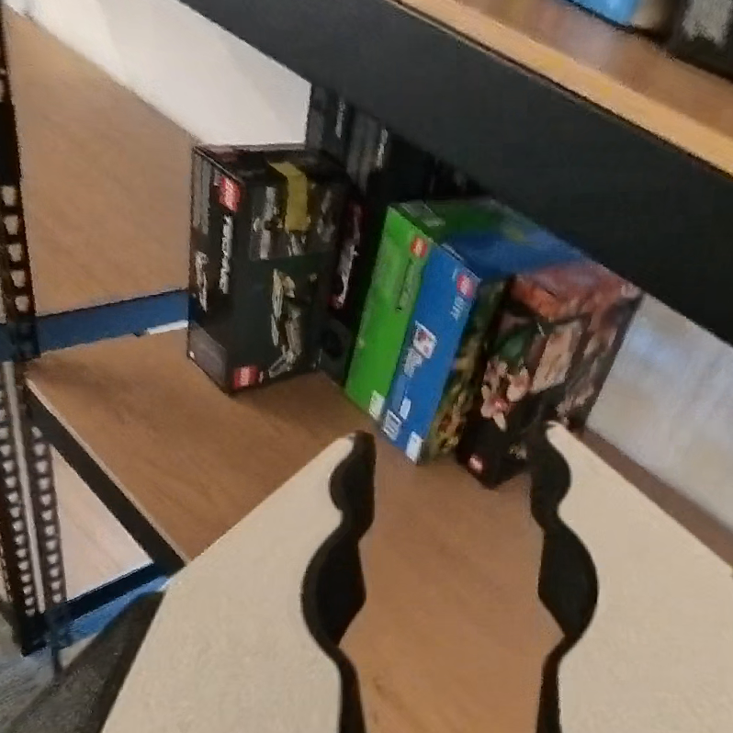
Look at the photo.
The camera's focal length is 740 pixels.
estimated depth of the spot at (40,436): 99cm
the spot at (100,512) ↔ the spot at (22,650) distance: 29cm
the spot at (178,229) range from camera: 128cm
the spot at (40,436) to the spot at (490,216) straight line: 62cm
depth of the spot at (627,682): 7cm
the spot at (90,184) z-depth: 133cm
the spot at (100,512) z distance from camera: 149cm
